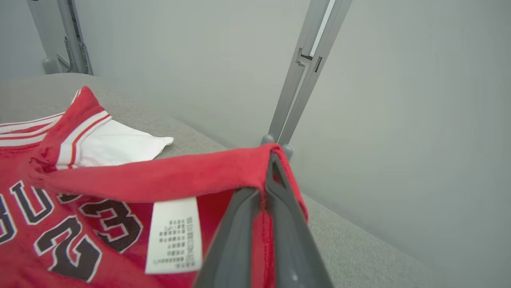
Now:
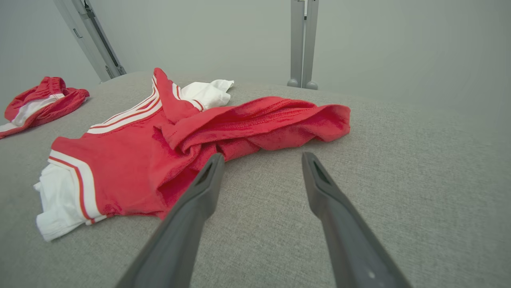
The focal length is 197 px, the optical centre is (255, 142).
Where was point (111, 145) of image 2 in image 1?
out of view
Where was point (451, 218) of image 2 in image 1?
out of view
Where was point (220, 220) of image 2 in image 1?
out of view
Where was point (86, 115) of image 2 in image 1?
out of view
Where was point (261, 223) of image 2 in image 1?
out of view
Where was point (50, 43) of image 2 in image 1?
out of view
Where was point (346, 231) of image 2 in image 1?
on the gripper
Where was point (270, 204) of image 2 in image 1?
out of view
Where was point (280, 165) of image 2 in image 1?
out of view
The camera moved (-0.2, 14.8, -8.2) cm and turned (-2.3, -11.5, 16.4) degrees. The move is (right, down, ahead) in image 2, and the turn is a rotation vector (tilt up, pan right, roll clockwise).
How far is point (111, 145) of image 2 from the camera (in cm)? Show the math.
Match in image 1: out of view, so can't triangulate
Depth by eye ≈ 26.8 cm
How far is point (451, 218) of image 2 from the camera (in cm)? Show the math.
Match in image 1: out of view, so can't triangulate
Depth by eye ≈ 16.2 cm
